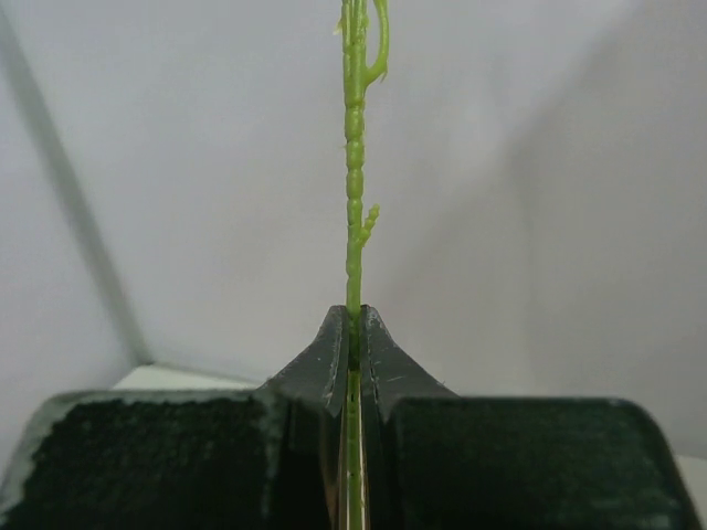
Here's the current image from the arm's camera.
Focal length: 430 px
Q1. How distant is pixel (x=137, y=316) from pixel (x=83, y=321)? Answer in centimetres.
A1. 9.9

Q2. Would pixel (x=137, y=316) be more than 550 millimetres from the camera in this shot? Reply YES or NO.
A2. YES

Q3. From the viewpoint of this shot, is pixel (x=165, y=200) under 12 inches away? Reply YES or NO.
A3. NO

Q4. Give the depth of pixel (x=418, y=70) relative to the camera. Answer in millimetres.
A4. 490

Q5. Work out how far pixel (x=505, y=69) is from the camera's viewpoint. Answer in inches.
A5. 18.2

